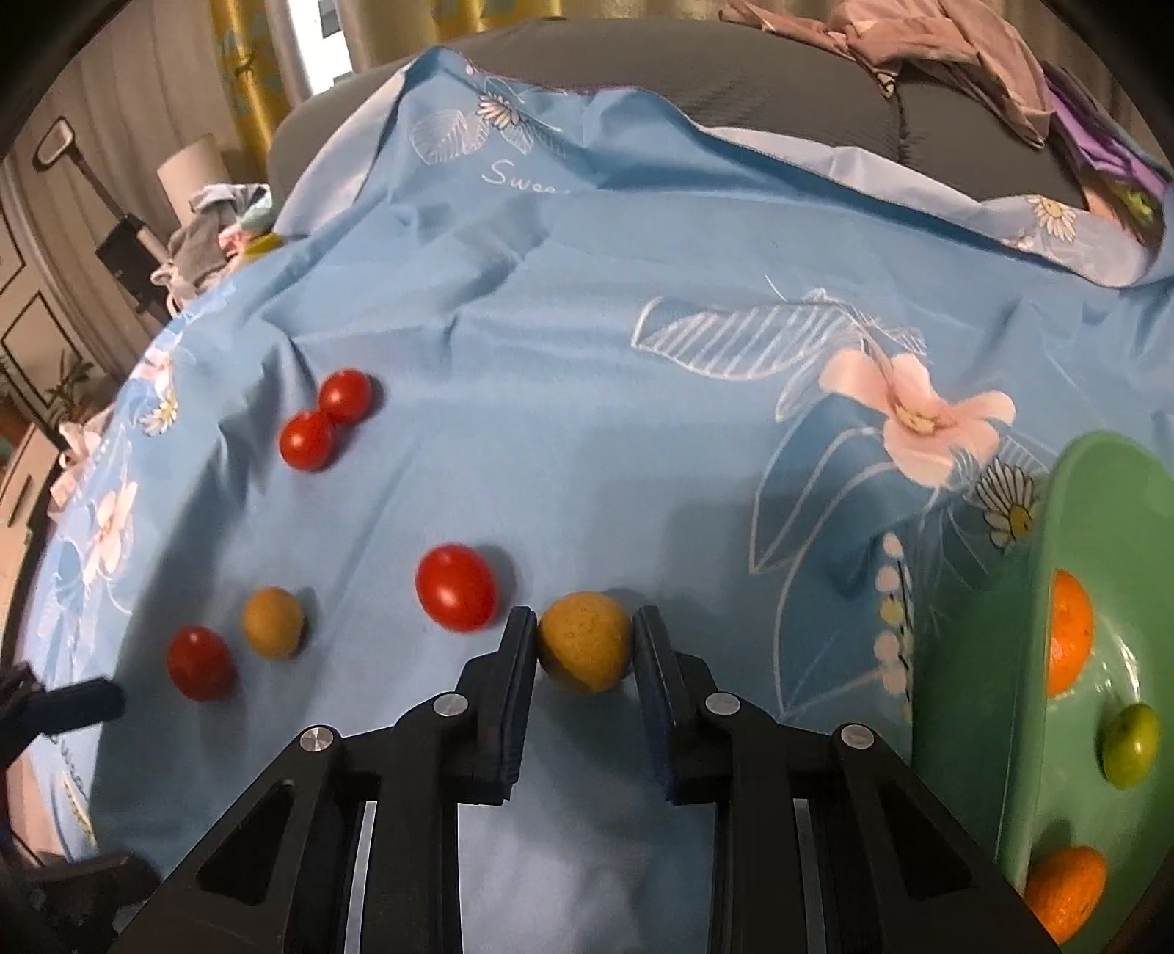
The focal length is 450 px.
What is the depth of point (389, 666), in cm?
13.5
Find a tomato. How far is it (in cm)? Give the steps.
Position in the image: (454, 581)
Opposite edges: (441, 546), (471, 631)
Size in pixels = √((471 - 441)² + (631 - 546)²) = 90 px
True size ≈ 2.8 cm
Distance = focal length × true size / size in pixels = 450 × 2.8 / 90 = 14.0 cm
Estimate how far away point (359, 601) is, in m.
0.15
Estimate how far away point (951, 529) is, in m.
0.13
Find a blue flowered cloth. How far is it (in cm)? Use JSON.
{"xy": [768, 389], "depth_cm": 16.6}
